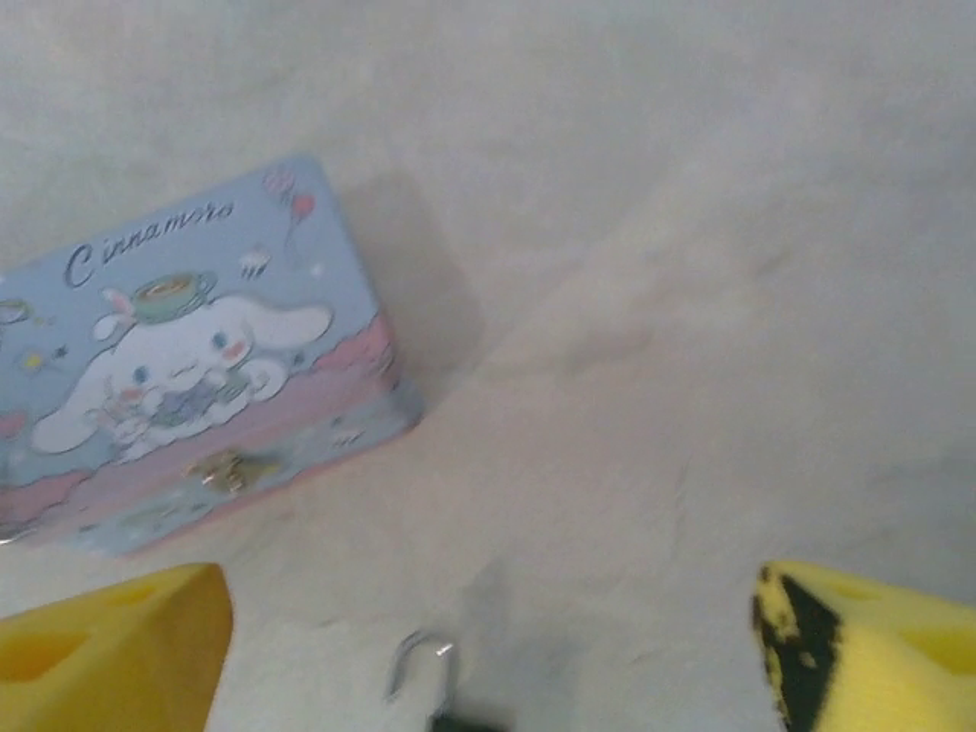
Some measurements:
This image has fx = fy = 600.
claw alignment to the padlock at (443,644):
left 1.9 cm and down 15.2 cm
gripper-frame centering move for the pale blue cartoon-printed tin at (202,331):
left 11.9 cm and down 2.4 cm
